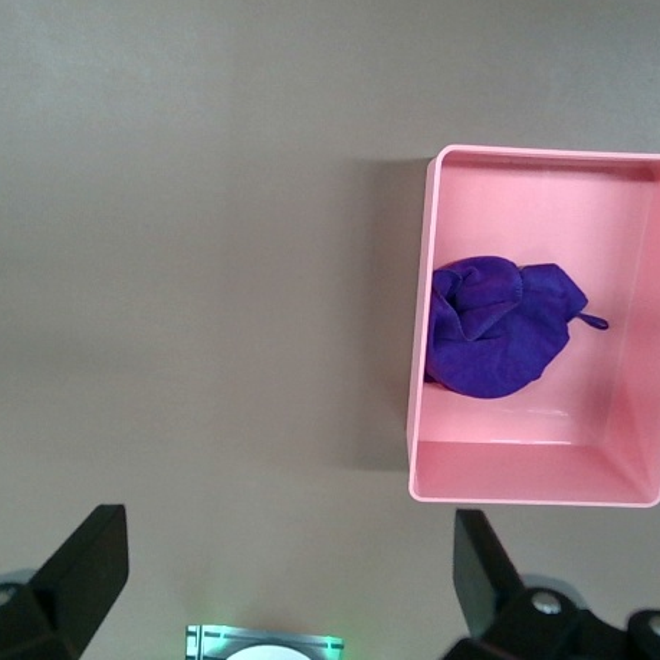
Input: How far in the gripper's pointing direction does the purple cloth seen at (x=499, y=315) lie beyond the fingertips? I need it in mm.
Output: 358 millimeters
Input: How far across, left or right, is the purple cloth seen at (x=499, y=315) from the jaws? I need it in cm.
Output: right 17.0 centimeters
